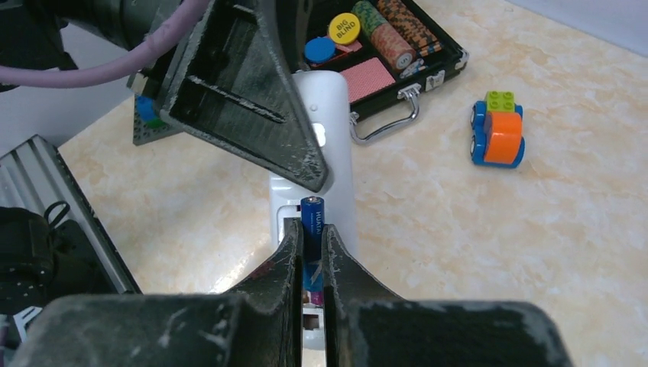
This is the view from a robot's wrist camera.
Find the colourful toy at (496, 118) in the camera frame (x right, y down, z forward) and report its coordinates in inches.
[7.9, -3.1, 15.1]

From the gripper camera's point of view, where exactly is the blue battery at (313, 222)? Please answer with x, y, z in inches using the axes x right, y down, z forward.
[-0.2, 0.6, 5.6]

